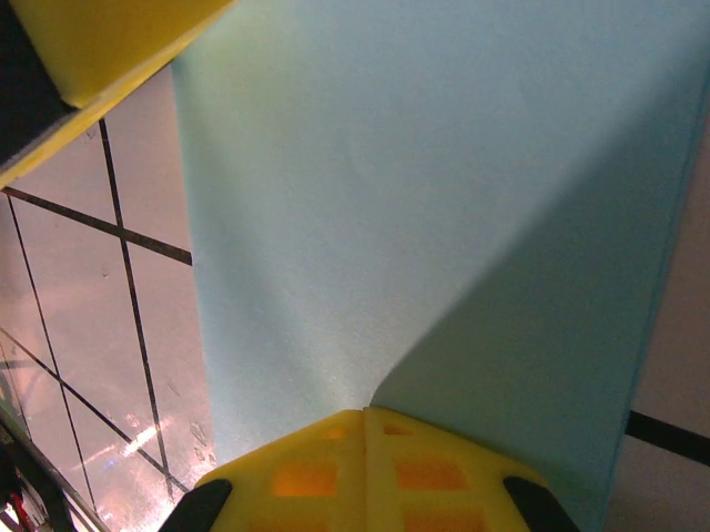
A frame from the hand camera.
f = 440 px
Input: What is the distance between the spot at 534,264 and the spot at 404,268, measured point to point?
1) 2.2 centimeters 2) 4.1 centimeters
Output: 1)
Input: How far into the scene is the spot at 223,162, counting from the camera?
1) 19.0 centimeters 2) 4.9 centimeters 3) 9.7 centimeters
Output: 3)
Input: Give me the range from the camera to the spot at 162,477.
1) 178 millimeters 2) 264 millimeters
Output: 1)
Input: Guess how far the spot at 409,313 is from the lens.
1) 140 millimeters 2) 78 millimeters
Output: 2)
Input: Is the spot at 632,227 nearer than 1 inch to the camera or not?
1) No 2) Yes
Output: 1)
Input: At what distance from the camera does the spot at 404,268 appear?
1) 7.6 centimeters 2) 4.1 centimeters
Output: 1)
